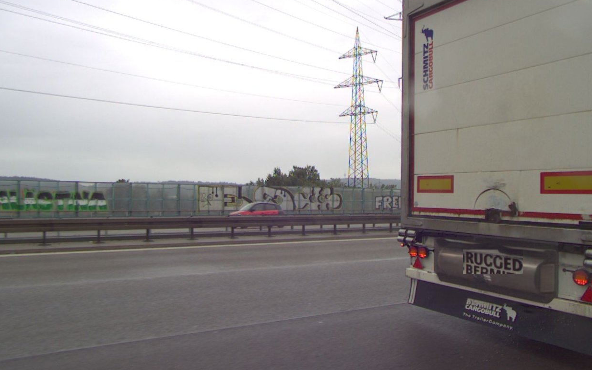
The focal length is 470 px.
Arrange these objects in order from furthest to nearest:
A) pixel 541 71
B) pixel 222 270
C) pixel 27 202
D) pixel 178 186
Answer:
pixel 178 186 → pixel 27 202 → pixel 222 270 → pixel 541 71

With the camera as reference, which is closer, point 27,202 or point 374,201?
point 374,201

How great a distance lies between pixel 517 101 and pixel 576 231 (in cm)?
105

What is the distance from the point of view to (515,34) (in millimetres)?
3423

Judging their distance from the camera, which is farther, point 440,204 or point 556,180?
point 440,204

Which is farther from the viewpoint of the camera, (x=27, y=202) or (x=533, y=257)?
(x=27, y=202)

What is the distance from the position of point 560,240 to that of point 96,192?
105 ft

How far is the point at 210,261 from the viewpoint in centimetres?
912

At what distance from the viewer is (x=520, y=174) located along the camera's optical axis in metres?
3.41

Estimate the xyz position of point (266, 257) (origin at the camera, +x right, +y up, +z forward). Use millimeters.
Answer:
(-615, -1448, 9739)

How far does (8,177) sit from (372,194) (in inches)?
1199

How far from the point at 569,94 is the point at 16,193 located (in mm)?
32013

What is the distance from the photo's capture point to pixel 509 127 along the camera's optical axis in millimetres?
3526

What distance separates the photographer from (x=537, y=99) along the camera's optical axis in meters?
3.44

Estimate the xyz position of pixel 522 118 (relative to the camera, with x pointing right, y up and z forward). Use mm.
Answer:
(1615, 456, 3425)

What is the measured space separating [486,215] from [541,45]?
1212 mm

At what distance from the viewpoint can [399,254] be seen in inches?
168

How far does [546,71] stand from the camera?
11.0ft

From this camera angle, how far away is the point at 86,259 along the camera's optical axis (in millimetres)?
9107

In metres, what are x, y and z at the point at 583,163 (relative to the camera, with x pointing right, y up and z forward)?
(2.12, 0.15, 3.54)

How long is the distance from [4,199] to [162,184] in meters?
9.86

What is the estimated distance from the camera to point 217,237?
13.5 metres

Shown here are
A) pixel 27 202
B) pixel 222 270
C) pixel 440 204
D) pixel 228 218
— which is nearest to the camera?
pixel 440 204
